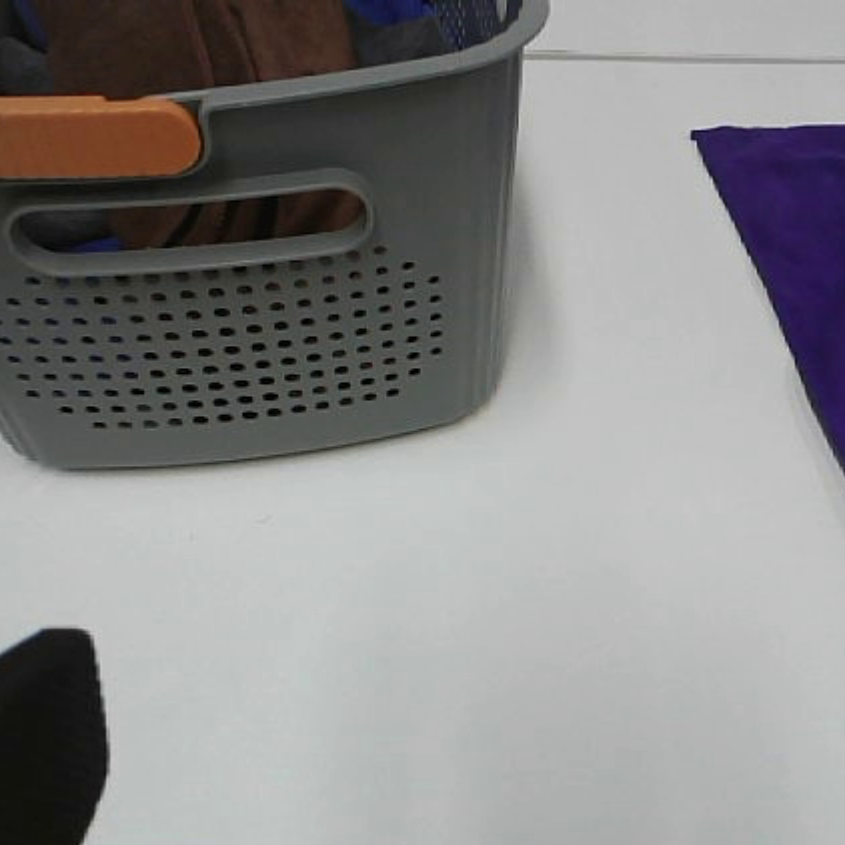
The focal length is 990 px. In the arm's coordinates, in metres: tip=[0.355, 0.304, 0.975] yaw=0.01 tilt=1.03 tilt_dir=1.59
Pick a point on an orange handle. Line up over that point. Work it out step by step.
Orange handle: at (33, 137)
Where the gripper would land: below the picture
Offset right in the picture ≈ -0.137 m
Offset up in the picture ≈ 0.202 m
Picture right, in the arm's axes = (cos(yaw), sin(yaw)) = (cos(0.01), sin(0.01)) = (1.000, 0.010)
Picture up, in the arm's axes = (-sin(yaw), cos(yaw)) = (-0.010, 1.000)
Move = offset right * picture right + offset up * picture up = -0.137 * (1.000, 0.010) + 0.202 * (-0.010, 1.000) = (-0.139, 0.201) m
Target = tip + move = (0.355, 0.304) + (-0.139, 0.201) = (0.216, 0.505) m
Length of the move = sqrt((-0.139)^2 + 0.201^2) = 0.244 m
Lined up before the move (within 0.02 m)? 0.244 >= 0.02, so no
